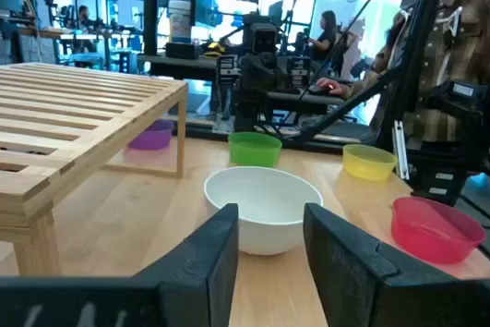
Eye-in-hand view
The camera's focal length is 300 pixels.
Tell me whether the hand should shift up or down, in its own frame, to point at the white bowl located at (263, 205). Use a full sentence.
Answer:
To aim directly at the white bowl located at (263, 205), the end effector must shift, in its own frame, down.
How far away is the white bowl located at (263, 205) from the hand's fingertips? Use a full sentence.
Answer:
Right now, the white bowl located at (263, 205) is 31.0 cm from the gripper tips.
